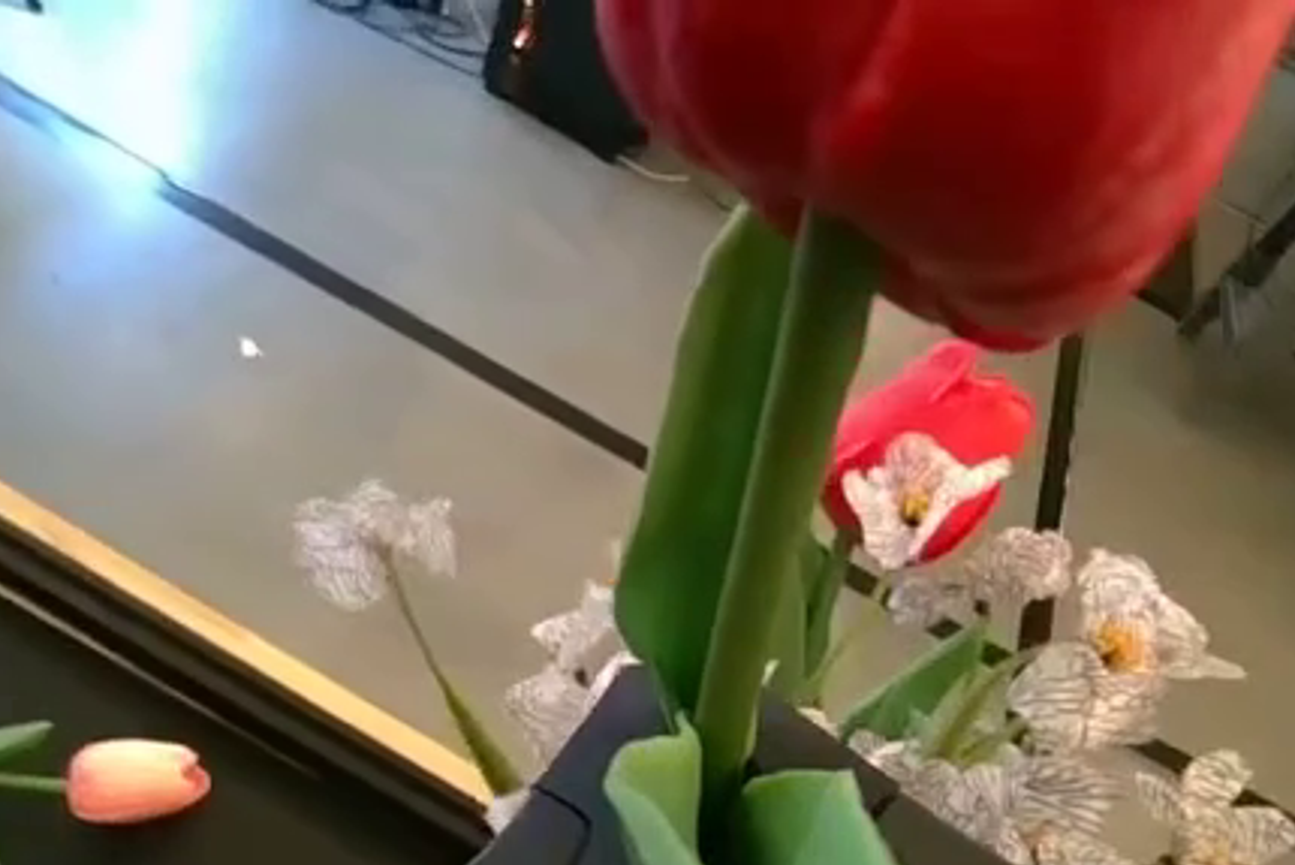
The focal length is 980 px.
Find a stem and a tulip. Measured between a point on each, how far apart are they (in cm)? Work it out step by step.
Stem: pixel (832, 266), depth ≈ 7.6 cm
Tulip: pixel (137, 779), depth ≈ 37.9 cm
Difference across the image ≈ 23.3 cm
Depth difference = 37.9 − 7.6 = 30.3 cm
Total distance = √(difference across the image² + depth difference²) = √(23.3² + 30.3²) = 38.2 cm
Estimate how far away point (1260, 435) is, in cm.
297.5
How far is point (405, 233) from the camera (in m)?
2.206
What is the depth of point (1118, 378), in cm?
292.2
